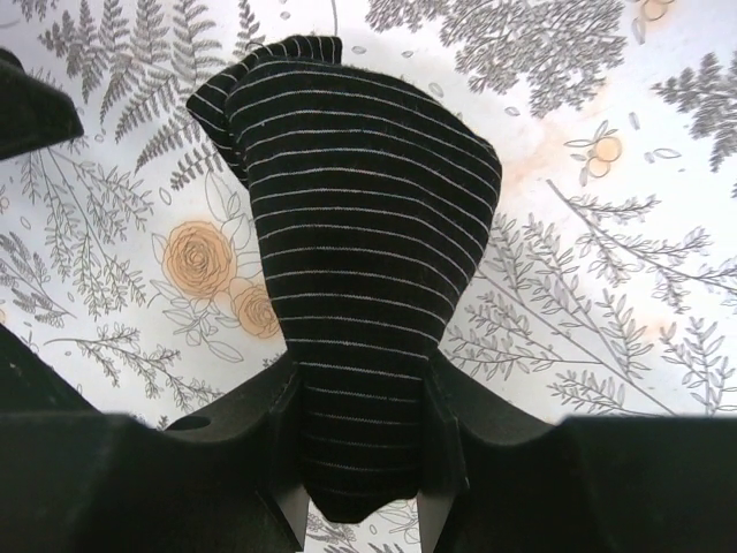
Let me know the depth of the spot at pixel (173,241). I need it in centimetres. Answer in JSON.
=> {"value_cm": 22.9}
Let me know whether the spot at pixel (304,463) is farther from the camera than 20cm. Answer in JSON.
=> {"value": false}
When you look at this picture and think about how far things are from the camera, which would you say is nearer, the spot at pixel (141,290) or the spot at pixel (660,262)? Answer in JSON.
=> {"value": "spot at pixel (660,262)"}
please estimate depth for the spot at pixel (697,92)
I need it in centimetres. Answer in JSON.
=> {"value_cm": 17.1}
What distance separates the spot at pixel (541,342) from the camera? I need it in centimetres. Answer in JSON.
=> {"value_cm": 19.9}
is the spot at pixel (655,333) closer than 14cm to the camera
Answer in JSON.
=> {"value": false}
